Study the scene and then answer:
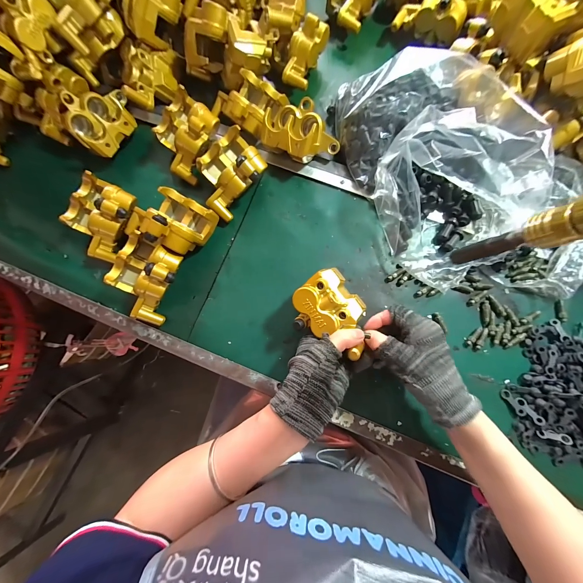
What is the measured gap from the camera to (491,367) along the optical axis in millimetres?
299

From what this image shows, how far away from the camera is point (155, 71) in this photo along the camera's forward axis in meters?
0.349

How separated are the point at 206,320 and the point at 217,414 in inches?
9.04

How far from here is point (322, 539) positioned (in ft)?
0.581

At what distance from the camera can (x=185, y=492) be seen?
22.4 cm

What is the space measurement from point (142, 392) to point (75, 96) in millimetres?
1025

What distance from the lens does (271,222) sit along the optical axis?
33.9 cm

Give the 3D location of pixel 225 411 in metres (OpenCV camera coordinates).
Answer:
(-0.123, 0.223, 0.457)

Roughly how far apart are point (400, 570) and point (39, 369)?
738 mm

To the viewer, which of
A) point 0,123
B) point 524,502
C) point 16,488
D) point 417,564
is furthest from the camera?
point 16,488

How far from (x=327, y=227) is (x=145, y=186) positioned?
271mm

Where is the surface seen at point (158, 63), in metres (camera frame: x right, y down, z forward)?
(-0.191, -0.328, 0.353)

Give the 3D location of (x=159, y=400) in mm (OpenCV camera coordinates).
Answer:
(-576, 474, 1066)

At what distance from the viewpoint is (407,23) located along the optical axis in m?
0.375

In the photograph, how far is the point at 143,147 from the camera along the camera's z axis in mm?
368

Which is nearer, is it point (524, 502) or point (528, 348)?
point (524, 502)

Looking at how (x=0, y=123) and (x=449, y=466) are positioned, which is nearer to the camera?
(x=449, y=466)

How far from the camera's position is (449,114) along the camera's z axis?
11.45 inches

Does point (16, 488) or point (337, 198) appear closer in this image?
point (337, 198)

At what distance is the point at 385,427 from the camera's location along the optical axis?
288 millimetres

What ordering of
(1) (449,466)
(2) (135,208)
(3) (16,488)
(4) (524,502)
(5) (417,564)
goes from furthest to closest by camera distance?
(3) (16,488) > (2) (135,208) > (1) (449,466) > (4) (524,502) > (5) (417,564)

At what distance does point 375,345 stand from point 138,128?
0.445m

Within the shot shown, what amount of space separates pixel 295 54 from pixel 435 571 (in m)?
0.561
